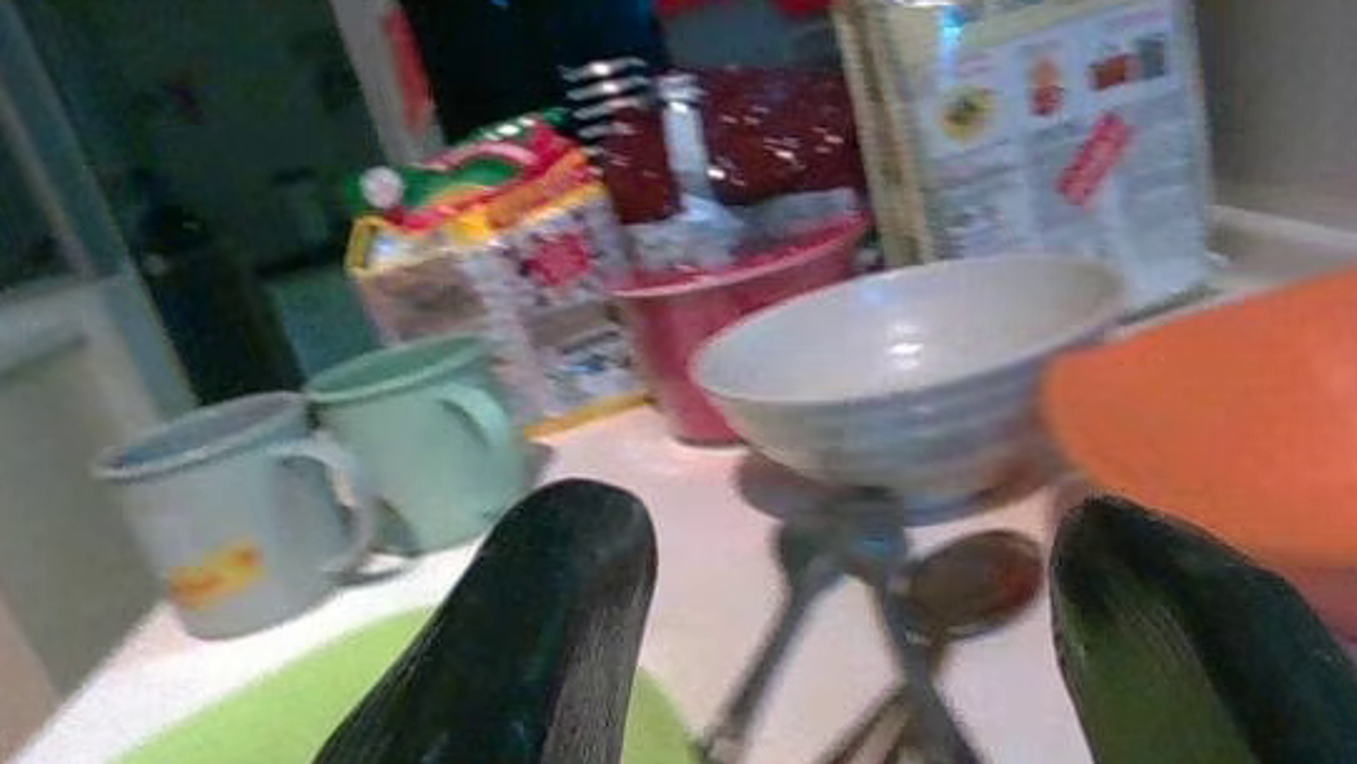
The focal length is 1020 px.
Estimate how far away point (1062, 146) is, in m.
0.457
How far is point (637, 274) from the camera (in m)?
0.537
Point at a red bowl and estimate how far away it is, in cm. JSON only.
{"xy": [714, 309], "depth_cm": 44.3}
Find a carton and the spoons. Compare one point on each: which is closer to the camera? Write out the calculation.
Carton: at (1027, 73), depth ≈ 44.5 cm
Spoons: at (925, 695), depth ≈ 26.1 cm
Compare the depths: 26.1 < 44.5
Closer: spoons
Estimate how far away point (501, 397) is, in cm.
43.7
